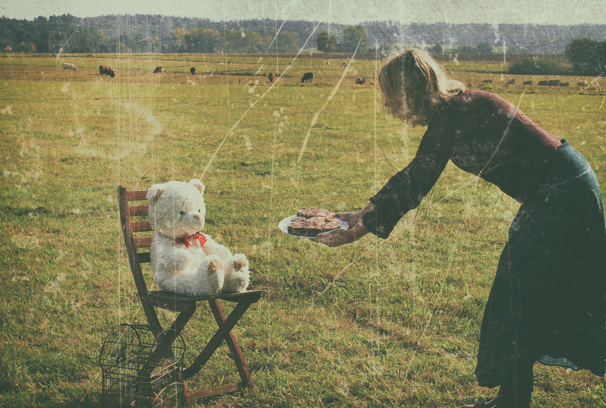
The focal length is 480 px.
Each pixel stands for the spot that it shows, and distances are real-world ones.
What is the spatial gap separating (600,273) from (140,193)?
2.64m

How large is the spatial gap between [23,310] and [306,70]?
4054mm

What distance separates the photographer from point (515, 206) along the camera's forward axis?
6.79 metres

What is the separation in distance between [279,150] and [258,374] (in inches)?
240

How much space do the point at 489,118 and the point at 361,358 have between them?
185 centimetres

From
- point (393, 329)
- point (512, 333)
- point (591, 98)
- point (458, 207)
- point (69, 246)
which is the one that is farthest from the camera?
point (591, 98)

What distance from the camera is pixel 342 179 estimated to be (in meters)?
7.35

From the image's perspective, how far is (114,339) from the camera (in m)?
3.34

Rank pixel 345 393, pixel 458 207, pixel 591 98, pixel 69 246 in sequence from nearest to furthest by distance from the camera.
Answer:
pixel 345 393, pixel 69 246, pixel 458 207, pixel 591 98

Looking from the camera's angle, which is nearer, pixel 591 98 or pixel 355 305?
pixel 355 305

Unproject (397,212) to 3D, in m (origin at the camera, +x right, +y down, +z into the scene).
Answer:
(0.53, 0.05, 2.66)

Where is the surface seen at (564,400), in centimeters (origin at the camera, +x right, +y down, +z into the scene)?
(161, 121, 285)

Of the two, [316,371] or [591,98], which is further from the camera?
[591,98]

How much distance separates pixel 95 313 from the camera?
384cm

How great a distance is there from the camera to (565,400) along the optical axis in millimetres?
2850

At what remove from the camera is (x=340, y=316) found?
12.7 feet

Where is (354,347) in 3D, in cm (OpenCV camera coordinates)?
(38, 106, 344)

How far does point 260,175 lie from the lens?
7421 mm

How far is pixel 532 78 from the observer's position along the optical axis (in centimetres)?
506

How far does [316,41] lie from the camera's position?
4.34m

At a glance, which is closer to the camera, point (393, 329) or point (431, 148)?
point (431, 148)

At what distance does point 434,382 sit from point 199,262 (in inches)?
67.0

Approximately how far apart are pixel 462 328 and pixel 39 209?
522 cm
